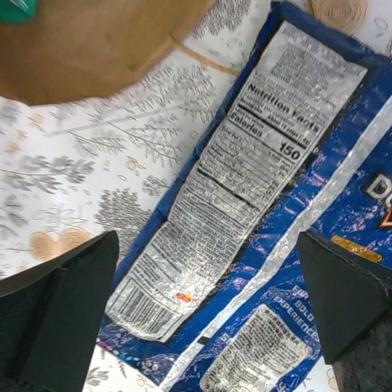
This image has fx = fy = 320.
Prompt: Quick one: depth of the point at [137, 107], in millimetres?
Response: 272 millimetres

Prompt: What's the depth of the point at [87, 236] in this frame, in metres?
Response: 0.302 metres

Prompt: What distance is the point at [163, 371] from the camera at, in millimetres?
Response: 278 millimetres

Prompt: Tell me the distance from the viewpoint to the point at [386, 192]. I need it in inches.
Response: 7.7 inches

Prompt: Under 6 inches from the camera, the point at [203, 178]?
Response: nope

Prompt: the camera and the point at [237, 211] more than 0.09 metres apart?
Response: yep

